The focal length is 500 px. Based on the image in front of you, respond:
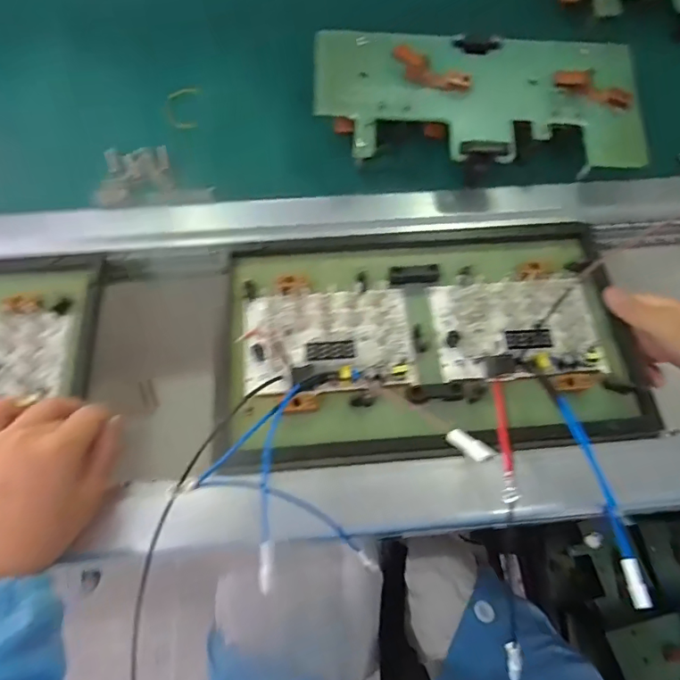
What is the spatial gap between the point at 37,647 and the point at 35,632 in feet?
0.040

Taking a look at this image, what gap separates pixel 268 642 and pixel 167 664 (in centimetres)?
65.7

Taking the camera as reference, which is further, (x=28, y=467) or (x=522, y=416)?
(x=522, y=416)

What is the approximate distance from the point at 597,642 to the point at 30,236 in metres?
0.995

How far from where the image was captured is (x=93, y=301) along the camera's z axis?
415 millimetres

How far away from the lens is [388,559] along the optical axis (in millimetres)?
507

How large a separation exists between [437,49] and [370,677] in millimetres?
573

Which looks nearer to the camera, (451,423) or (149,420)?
(451,423)

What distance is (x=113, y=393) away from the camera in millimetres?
483

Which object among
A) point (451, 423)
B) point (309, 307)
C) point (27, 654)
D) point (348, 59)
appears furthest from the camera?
point (348, 59)

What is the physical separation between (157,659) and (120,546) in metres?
0.785

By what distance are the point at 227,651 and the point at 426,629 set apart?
18.8 cm

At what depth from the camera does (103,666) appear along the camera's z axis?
92.3 cm

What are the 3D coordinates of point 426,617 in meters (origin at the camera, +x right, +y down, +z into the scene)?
(0.084, 0.271, 0.481)

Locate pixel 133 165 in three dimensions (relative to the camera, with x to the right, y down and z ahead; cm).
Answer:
(-19.0, -16.1, 46.0)

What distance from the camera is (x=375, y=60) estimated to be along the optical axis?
461 millimetres

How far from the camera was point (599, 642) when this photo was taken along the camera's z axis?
812 millimetres

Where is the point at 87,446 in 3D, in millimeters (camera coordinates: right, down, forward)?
(-165, 70, 325)

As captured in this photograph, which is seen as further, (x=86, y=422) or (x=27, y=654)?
(x=86, y=422)

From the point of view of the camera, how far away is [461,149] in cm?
43.9

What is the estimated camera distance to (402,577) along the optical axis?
510 mm

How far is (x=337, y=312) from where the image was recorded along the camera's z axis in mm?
416

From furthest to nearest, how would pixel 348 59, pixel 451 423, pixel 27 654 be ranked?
pixel 348 59, pixel 451 423, pixel 27 654
